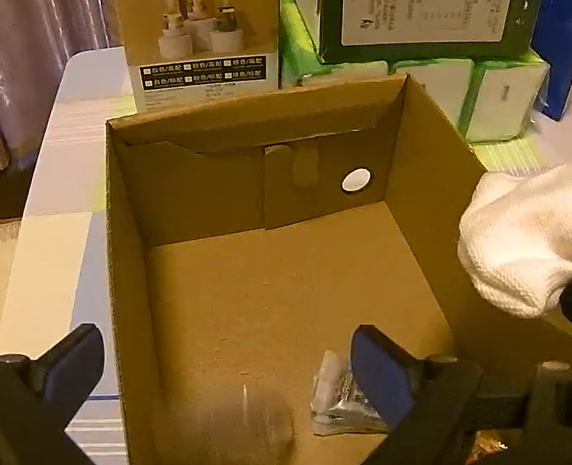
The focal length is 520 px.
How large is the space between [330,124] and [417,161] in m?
0.069

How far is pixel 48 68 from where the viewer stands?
1397 millimetres

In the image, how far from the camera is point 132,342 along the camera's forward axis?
0.810 ft

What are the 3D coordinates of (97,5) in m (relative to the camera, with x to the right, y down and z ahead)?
(-0.518, -0.633, 1.279)

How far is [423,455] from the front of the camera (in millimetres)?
69

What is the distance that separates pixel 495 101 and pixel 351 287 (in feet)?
0.766

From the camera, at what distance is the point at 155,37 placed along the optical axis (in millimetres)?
392

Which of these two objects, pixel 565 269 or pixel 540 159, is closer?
pixel 565 269

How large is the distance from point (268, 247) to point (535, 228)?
256 millimetres

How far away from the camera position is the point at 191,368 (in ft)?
1.110

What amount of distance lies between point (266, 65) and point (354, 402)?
28.6cm

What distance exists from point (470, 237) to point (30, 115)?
1599mm

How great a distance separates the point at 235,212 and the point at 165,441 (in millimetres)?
178

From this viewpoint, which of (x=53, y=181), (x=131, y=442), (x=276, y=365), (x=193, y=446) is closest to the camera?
(x=131, y=442)

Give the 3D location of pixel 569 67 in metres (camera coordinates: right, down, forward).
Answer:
(0.306, -0.168, 0.471)

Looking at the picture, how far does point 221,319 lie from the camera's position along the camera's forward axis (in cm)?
36.4

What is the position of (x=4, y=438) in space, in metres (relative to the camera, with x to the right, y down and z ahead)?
(-0.042, 0.033, 0.067)

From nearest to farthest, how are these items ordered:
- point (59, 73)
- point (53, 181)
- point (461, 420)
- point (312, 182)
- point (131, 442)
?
point (461, 420)
point (131, 442)
point (312, 182)
point (53, 181)
point (59, 73)

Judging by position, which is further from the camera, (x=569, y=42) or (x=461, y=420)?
(x=569, y=42)

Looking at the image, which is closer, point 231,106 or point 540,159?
point 231,106

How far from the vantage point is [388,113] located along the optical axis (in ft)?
1.182

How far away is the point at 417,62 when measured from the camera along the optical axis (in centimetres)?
41.4

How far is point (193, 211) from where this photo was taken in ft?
1.255
